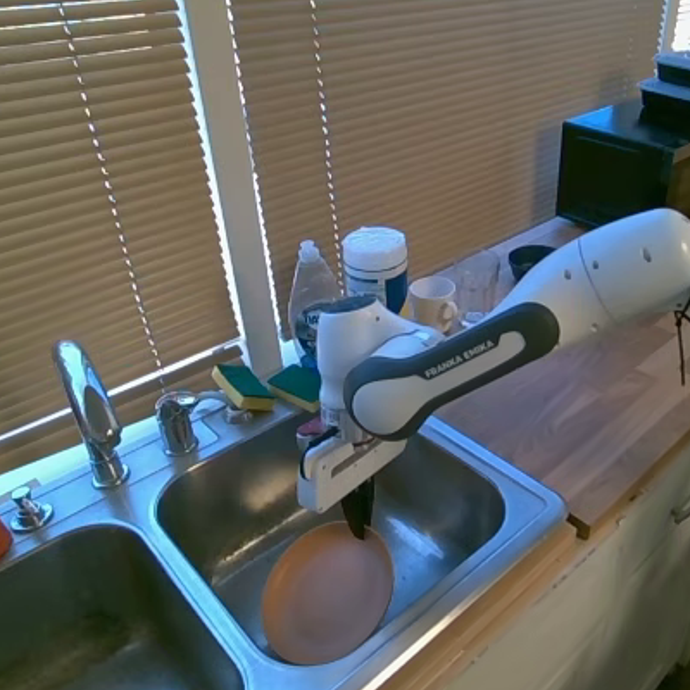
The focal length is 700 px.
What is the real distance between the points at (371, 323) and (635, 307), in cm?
31.4
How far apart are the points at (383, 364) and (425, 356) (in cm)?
4.8
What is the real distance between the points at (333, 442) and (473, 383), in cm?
24.3
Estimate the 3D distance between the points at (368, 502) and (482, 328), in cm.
37.5
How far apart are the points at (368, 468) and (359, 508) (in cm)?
6.0
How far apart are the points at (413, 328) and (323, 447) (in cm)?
19.0
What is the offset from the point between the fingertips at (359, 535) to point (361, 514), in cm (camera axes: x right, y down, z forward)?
0.5, -3.7, -2.6
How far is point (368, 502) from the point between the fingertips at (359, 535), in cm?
5.6
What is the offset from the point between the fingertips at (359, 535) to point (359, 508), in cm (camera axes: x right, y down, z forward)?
0.3, -4.9, -3.3
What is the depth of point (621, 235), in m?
0.728
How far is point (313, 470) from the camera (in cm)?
86.3
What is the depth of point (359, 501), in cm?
95.8
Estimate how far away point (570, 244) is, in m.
0.763
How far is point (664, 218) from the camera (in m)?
0.717
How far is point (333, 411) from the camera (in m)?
0.886
